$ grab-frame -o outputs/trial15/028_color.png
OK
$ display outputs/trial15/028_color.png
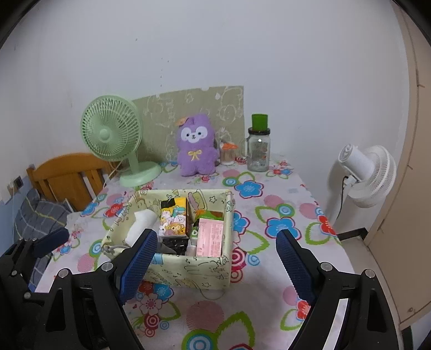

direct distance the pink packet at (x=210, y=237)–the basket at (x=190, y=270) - 7.0 cm
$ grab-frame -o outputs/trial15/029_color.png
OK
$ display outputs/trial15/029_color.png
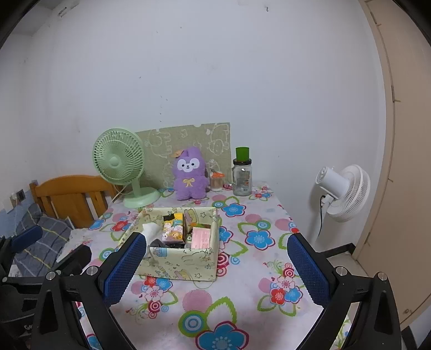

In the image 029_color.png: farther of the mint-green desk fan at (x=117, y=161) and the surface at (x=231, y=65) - The surface at (x=231, y=65)
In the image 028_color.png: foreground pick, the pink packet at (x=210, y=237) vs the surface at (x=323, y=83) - The pink packet at (x=210, y=237)
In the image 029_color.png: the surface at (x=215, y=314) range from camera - 22.8 cm
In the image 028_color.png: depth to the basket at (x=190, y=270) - 19.3 cm
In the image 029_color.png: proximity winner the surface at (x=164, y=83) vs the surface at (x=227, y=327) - The surface at (x=227, y=327)
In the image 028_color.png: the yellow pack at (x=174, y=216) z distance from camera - 28.5 cm
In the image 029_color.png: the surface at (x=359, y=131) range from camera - 71.7 cm
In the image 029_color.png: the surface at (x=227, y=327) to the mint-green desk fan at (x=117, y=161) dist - 56.6 cm
